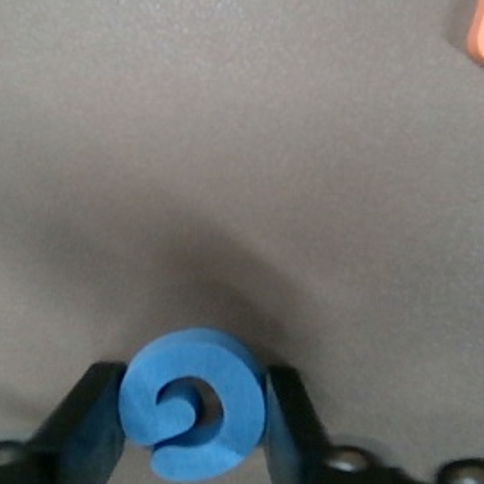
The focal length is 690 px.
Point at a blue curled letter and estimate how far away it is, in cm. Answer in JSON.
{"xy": [162, 403], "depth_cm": 14.1}
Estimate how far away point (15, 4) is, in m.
0.145
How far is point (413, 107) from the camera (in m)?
0.147
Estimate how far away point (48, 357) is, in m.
0.154
